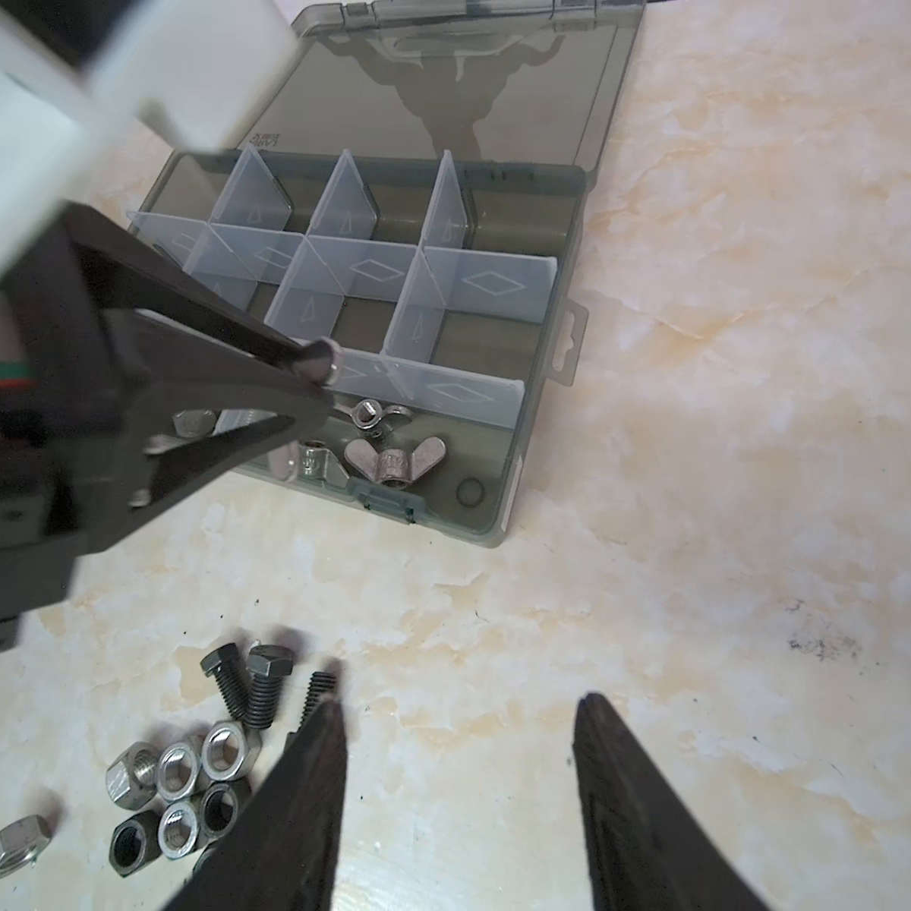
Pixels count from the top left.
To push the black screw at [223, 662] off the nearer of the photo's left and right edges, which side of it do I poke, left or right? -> right
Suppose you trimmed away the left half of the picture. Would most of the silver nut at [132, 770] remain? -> no
